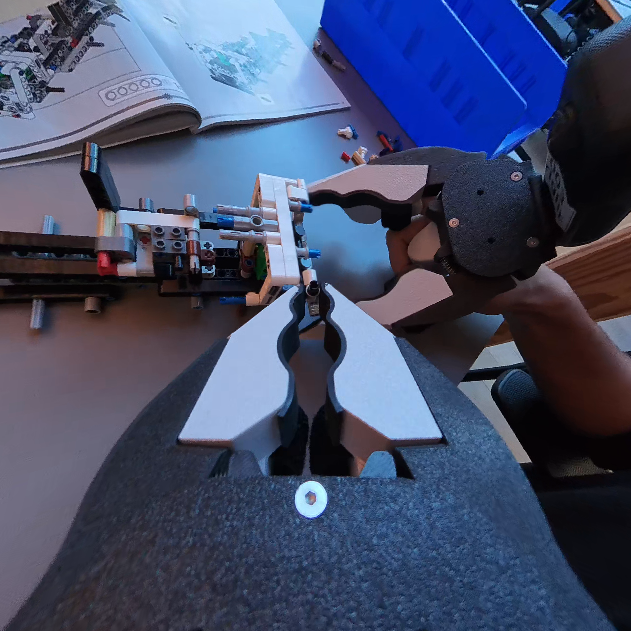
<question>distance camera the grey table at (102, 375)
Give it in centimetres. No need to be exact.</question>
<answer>approx. 15 cm</answer>
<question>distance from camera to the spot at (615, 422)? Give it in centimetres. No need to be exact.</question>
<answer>approx. 27 cm</answer>
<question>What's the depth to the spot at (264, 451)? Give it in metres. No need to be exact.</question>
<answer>approx. 0.07 m</answer>
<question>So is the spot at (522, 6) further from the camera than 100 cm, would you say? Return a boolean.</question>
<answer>true</answer>
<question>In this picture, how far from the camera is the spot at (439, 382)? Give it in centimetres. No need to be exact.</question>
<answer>approx. 8 cm</answer>
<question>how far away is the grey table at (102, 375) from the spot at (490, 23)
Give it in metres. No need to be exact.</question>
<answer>approx. 0.61 m</answer>
